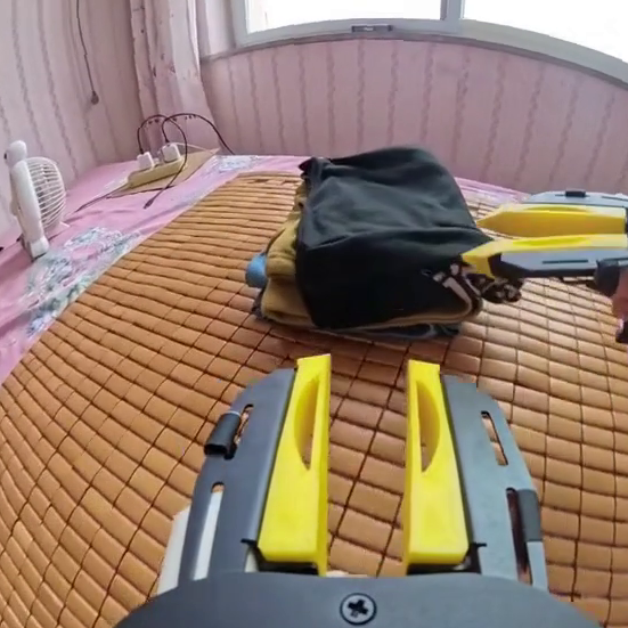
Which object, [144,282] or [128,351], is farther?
[144,282]

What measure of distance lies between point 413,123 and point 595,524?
1.382 m

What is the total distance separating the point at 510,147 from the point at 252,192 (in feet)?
3.197

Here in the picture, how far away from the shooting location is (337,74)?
1.164m

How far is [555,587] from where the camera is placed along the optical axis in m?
0.156

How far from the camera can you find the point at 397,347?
1.253ft

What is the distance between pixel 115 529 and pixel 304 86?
1.592 metres

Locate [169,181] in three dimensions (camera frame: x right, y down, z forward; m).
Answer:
(-0.486, -0.440, 0.981)

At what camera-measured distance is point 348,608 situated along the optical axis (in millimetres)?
40

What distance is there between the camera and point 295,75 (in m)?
1.244

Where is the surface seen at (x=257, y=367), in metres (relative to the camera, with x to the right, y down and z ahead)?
(-0.072, 0.065, 0.394)

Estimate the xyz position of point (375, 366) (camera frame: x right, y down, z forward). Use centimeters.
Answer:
(7.2, 6.1, 36.8)

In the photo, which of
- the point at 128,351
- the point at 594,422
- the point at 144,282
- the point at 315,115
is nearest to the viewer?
the point at 594,422

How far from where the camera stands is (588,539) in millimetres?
176

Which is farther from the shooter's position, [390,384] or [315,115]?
[315,115]

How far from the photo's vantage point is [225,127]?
156.9cm

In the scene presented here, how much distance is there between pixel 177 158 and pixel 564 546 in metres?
1.345

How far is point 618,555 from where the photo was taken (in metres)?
0.151

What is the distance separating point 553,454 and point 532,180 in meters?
1.197

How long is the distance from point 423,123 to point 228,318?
3.797 feet

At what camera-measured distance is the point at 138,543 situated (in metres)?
0.251

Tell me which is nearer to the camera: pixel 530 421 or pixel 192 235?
pixel 530 421

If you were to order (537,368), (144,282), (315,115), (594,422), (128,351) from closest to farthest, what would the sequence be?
(594,422), (537,368), (128,351), (144,282), (315,115)
